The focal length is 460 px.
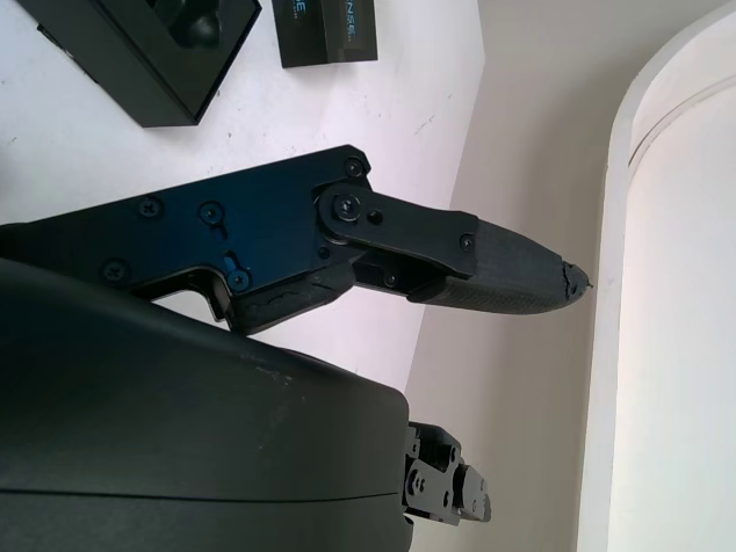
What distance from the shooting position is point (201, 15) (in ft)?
0.713

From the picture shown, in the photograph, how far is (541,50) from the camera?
1066mm

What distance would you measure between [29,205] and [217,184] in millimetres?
162

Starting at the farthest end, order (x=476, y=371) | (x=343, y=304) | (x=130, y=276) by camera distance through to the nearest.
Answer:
(x=476, y=371), (x=343, y=304), (x=130, y=276)

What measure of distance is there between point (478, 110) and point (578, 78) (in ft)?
0.798

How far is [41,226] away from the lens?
0.068m

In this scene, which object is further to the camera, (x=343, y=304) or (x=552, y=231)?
(x=552, y=231)

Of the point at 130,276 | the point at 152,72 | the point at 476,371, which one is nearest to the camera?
the point at 130,276

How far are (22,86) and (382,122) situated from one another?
394mm

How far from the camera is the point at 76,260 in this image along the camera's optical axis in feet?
0.230

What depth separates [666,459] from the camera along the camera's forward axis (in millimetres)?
828

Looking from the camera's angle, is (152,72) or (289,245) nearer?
(289,245)

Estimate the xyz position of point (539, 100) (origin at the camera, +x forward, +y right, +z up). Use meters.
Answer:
(1.060, 0.402, 0.413)

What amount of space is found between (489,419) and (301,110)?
0.662m

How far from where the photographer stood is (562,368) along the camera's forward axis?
87.1cm

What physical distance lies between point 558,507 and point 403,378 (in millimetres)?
395

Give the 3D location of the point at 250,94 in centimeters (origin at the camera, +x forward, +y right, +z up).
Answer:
(31.2, -8.0, 12.4)

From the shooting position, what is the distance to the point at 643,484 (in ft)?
2.748

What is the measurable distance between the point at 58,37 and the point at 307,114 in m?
0.209

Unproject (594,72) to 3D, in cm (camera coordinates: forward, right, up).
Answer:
(102.8, 52.0, 46.7)

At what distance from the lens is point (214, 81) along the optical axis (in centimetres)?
22.9

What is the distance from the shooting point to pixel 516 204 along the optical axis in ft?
3.362

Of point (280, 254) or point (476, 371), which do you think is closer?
point (280, 254)
